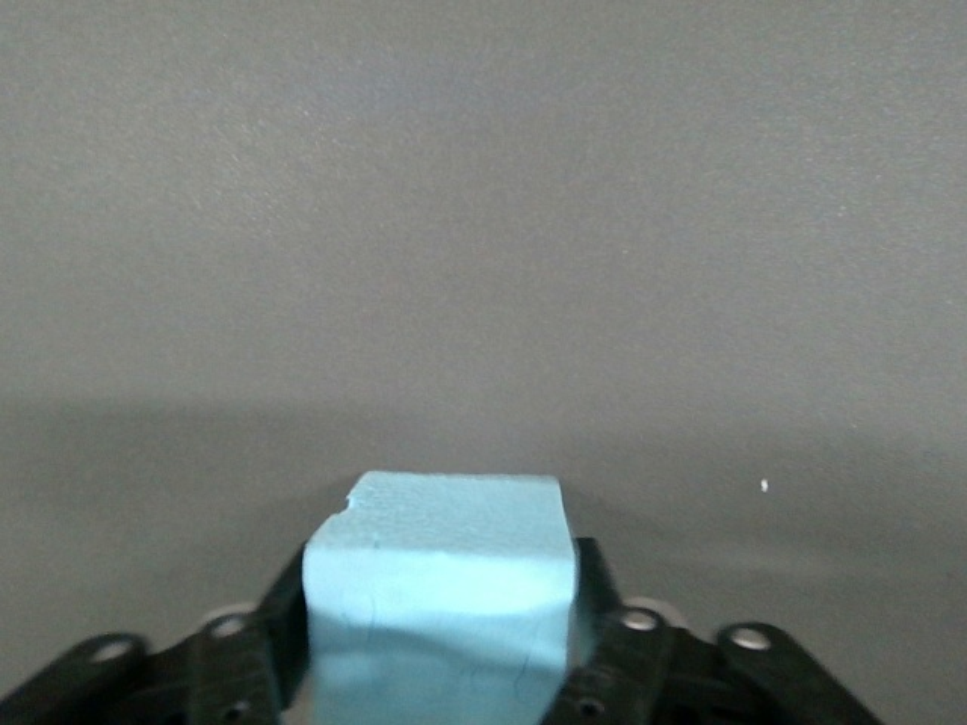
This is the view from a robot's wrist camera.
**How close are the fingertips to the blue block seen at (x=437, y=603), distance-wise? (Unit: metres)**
0.04 m

